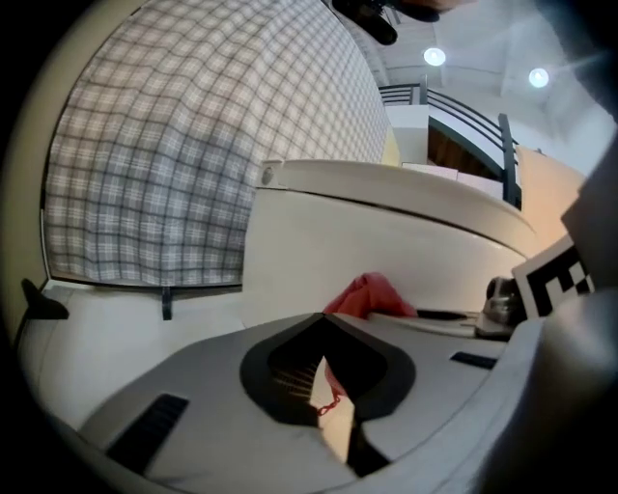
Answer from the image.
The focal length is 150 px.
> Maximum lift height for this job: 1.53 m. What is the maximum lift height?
The maximum lift height is 1.53 m.
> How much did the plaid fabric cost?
The photo can't show what the plaid fabric cost.
> the surface at (210, 317) vs the surface at (331, 123), which is further away
The surface at (331, 123).
> I'd like the distance from the camera to the surface at (255, 205).
Around 13.5 inches.
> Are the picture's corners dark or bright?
The corners are dark, as the wide round lens view fades to black there.
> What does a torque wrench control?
It controls how much turning force is applied when tightening a fastener.
> distance camera the red cloth seen at (372, 294)
Around 5.3 inches.
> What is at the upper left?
It is a large piece of plaid fabric with a grey and white check pattern.
